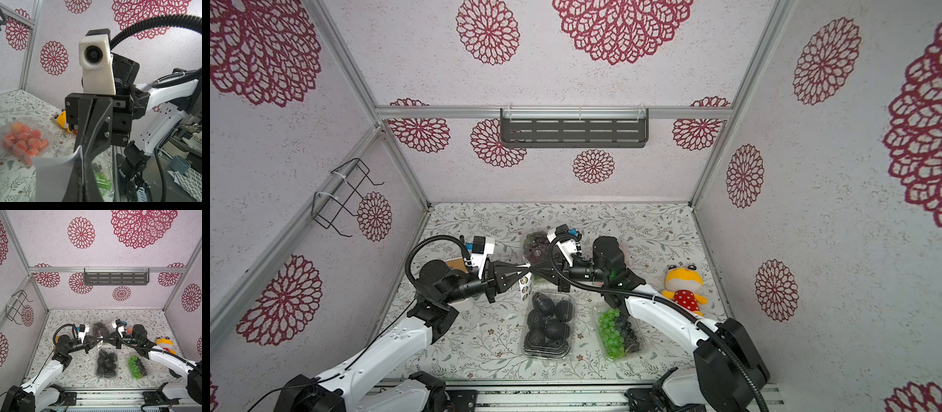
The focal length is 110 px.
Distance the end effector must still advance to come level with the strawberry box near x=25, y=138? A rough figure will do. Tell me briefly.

Around 24 cm forward.

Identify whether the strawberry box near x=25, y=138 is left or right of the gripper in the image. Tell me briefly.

Left, no doubt.

